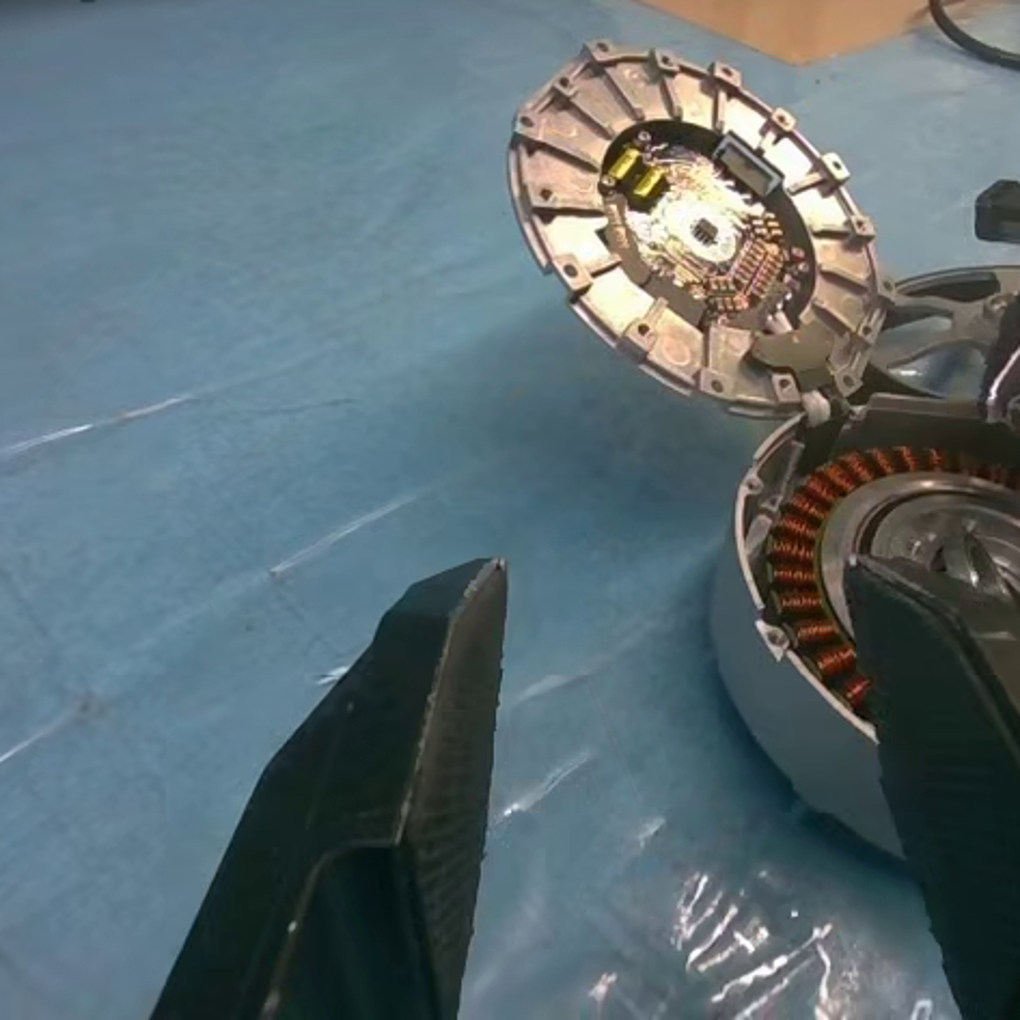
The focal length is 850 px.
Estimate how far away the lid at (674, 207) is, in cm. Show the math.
Real span: about 8.9 cm
Opposite edges: (544, 88), (861, 377)
Span in the image = sqrt((861 - 544)^2 + (377 - 88)^2) = 429 px
Depth = focal length * real span / span in the image = 850 * 8.9 / 429 = 17.6 cm
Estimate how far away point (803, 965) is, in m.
0.132
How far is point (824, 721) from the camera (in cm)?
12.7
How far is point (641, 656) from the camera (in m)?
0.165
